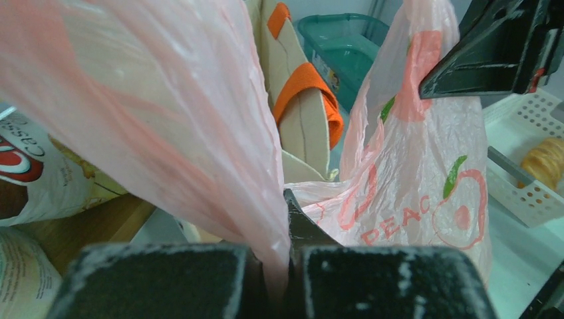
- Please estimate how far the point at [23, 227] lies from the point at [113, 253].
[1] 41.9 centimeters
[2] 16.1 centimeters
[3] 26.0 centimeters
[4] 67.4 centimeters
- 1
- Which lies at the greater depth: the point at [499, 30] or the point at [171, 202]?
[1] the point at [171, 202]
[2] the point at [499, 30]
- 2
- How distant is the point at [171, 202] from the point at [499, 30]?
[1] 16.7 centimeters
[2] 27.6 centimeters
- 2
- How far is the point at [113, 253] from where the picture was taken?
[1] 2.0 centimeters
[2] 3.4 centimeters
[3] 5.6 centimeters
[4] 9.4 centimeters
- 2
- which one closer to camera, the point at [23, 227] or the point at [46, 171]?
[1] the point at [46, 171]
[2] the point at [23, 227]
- 1
